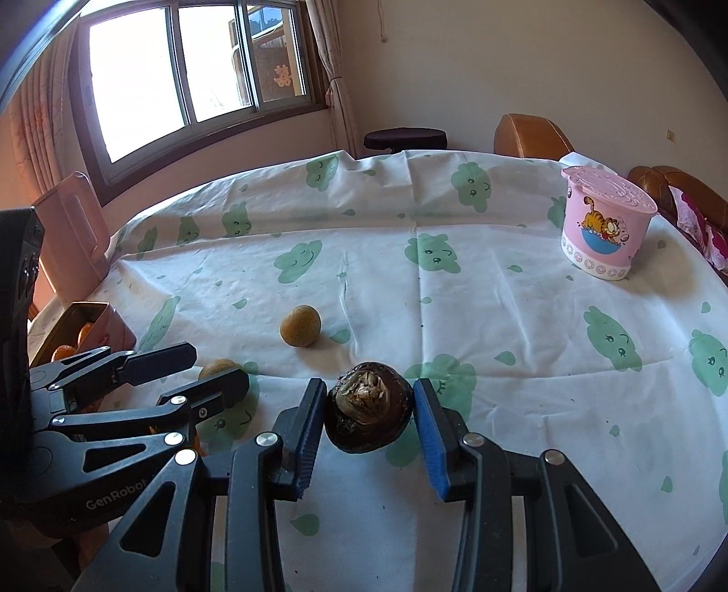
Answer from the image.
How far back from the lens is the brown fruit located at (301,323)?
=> 16.8 cm.
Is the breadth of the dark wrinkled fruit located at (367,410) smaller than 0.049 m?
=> Yes.
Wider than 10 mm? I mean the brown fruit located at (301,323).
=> Yes.
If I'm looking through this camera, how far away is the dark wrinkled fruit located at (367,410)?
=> 10.2 cm.
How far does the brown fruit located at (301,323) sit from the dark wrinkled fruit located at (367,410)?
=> 8.3 cm.
